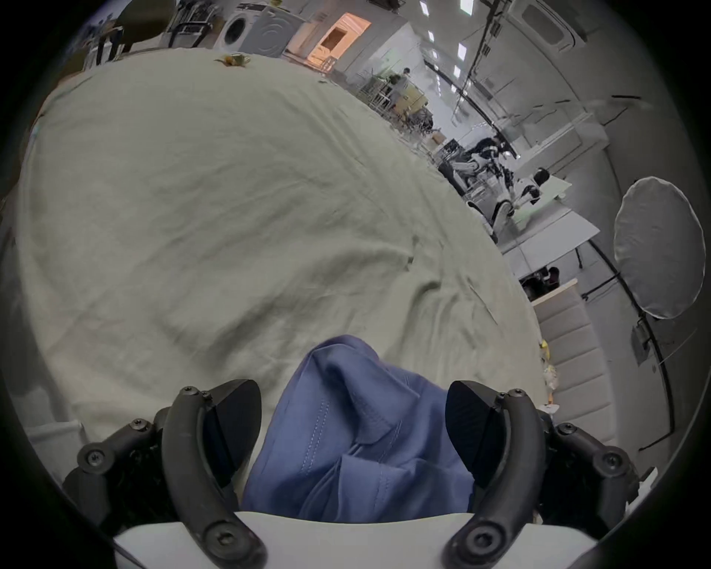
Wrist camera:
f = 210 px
Q1. is the camera less than 80 millimeters away from the spot at pixel (x=282, y=232)
a) No
b) Yes
A1. a

Q2. Need the closer of the spot at pixel (x=491, y=123) and the spot at pixel (x=412, y=218) to the camera.
a) the spot at pixel (x=491, y=123)
b) the spot at pixel (x=412, y=218)
A2. b

Q3. What distance separates the spot at pixel (x=412, y=218) from the spot at pixel (x=491, y=123)?
a) 1593 millimeters
b) 4585 millimeters
c) 2703 millimeters
d) 7778 millimeters
A3. d

Q4. i need the depth for the spot at pixel (x=387, y=259)
a) 97 millimeters
b) 47 millimeters
c) 203 millimeters
A4. c

Q5. Say which is more distant from the camera: the spot at pixel (x=328, y=228) or the spot at pixel (x=461, y=315).
a) the spot at pixel (x=328, y=228)
b) the spot at pixel (x=461, y=315)
A5. b

